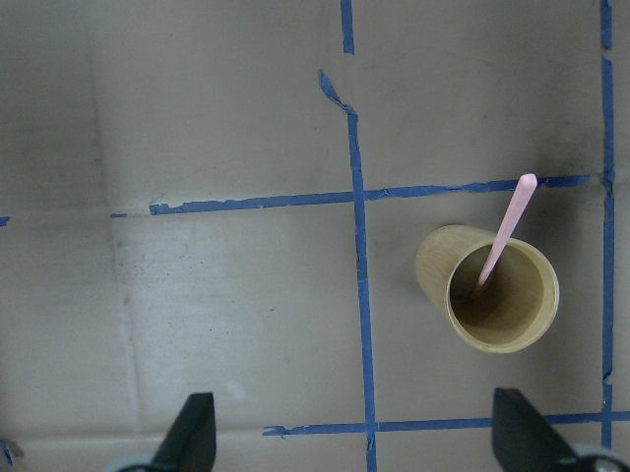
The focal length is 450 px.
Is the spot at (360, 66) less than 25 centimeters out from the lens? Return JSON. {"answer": false}
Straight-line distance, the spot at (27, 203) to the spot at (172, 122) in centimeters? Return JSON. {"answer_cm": 17.5}
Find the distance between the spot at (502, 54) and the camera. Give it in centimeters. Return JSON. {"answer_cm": 42.4}
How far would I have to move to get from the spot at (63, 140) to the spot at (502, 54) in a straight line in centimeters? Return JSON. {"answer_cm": 43.5}
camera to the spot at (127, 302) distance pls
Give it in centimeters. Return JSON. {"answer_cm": 47.0}
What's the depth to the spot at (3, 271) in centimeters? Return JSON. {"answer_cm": 47.4}
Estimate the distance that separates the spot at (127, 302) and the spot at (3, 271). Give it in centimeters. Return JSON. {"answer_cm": 13.6}
